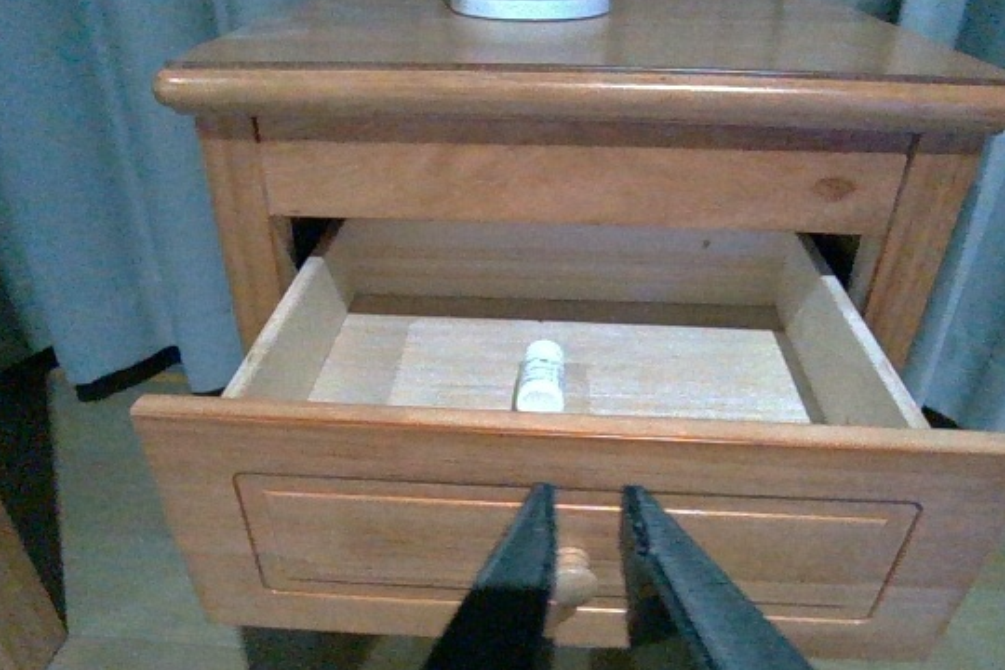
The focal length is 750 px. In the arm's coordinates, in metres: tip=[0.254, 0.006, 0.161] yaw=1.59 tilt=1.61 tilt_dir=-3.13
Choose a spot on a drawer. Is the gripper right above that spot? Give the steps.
Drawer: pixel (294, 440)
Going straight down, the gripper lands: below the picture
Gap right in the picture: about -0.092 m
Gap up in the picture: about 0.163 m
Picture right, in the arm's axes = (cos(yaw), sin(yaw)) = (cos(1.59), sin(1.59)) = (-0.019, 1.000)
Picture up, in the arm's axes = (-sin(yaw), cos(yaw)) = (-1.000, -0.019)
Move = gap right * picture right + gap up * picture up = -0.092 * (-0.019, 1.000) + 0.163 * (-1.000, -0.019) = (-0.161, -0.095) m
Goal = tip + move = (0.254, 0.006) + (-0.161, -0.095) = (0.093, -0.089) m
Length of the move = sqrt((-0.161)^2 + (-0.095)^2) = 0.187 m
Lined up (within 0.02 m)? 0.187 >= 0.02, so no
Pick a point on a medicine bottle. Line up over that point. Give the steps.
Medicine bottle: pixel (538, 376)
Going straight down, the gripper lands: below the picture
Gap right in the picture: about 0.010 m
Gap up in the picture: about 0.288 m
Picture right, in the arm's axes = (cos(yaw), sin(yaw)) = (cos(1.59), sin(1.59)) = (-0.019, 1.000)
Picture up, in the arm's axes = (-sin(yaw), cos(yaw)) = (-1.000, -0.019)
Move = gap right * picture right + gap up * picture up = 0.010 * (-0.019, 1.000) + 0.288 * (-1.000, -0.019) = (-0.288, 0.005) m
Goal = tip + move = (0.254, 0.006) + (-0.288, 0.005) = (-0.034, 0.011) m
Length of the move = sqrt((-0.288)^2 + 0.005^2) = 0.288 m
Already lined up (within 0.02 m)? 0.288 >= 0.02, so no
